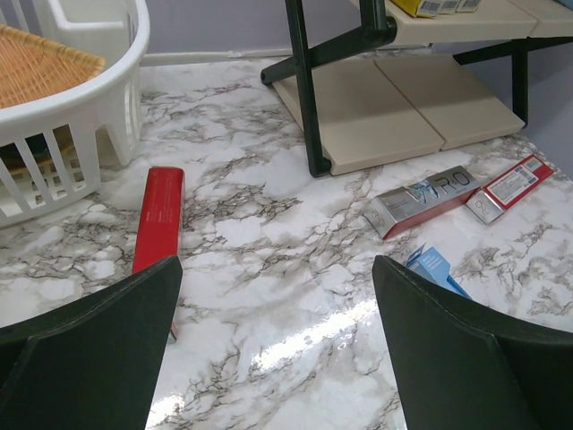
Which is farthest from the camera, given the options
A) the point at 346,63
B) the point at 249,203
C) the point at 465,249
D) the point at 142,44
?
the point at 346,63

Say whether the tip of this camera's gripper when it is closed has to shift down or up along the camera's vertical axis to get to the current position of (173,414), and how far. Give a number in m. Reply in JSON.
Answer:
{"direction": "down", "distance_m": 0.157}

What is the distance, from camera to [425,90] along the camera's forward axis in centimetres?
68.1

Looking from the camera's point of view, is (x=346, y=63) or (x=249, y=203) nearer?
(x=249, y=203)

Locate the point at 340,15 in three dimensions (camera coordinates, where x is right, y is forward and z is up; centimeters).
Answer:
(10.4, 69.6, 40.7)

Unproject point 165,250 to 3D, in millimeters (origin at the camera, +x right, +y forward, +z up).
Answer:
(-123, 349, -31)

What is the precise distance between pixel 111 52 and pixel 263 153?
24.1cm

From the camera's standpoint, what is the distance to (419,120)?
2.031 ft

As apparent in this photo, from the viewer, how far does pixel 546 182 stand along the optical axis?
2.127ft

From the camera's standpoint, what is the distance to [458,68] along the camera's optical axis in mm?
768

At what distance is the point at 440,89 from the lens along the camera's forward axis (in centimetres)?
69.9

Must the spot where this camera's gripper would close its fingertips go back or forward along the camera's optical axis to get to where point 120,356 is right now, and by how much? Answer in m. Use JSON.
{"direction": "back", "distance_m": 0.052}

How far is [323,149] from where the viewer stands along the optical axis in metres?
0.52

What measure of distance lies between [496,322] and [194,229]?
0.38 m

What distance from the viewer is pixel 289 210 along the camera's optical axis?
18.59 inches

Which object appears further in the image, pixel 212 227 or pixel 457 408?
pixel 212 227

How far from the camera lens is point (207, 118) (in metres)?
0.54

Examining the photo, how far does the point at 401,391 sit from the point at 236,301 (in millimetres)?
290

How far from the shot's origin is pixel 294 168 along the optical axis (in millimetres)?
519

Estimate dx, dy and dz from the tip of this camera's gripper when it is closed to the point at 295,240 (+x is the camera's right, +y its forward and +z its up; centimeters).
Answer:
(1.4, 29.9, -0.8)

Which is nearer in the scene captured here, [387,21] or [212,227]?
[387,21]

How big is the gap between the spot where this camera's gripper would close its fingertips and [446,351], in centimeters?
8.1

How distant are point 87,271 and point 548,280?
24.09 inches

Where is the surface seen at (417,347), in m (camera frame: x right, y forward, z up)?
(0.037, 0.099, -0.036)

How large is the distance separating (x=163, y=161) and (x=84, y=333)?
1.384 feet

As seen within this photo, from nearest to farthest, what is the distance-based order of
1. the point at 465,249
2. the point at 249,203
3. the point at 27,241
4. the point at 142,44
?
1. the point at 142,44
2. the point at 27,241
3. the point at 249,203
4. the point at 465,249

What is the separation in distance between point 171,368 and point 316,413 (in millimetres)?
147
